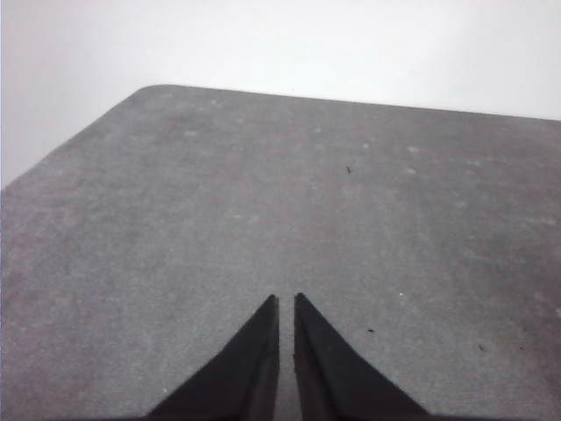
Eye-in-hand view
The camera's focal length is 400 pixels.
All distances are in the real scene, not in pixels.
From pixel [206, 391] to pixel [383, 89] it is seventy centimetres.
Measured in 3D, the distance from pixel [45, 343] to pixel [207, 303] is ten centimetres.
Looking through the camera, pixel [45, 343] is about twenty-five centimetres away.
Pixel [207, 303] lies at roughly twenty-eight centimetres from the camera.
The 3D distance between pixel [503, 145] and pixel [458, 361] comes to forty-three centimetres.
In camera coordinates, pixel [458, 361] has a depth of twenty-five centimetres.
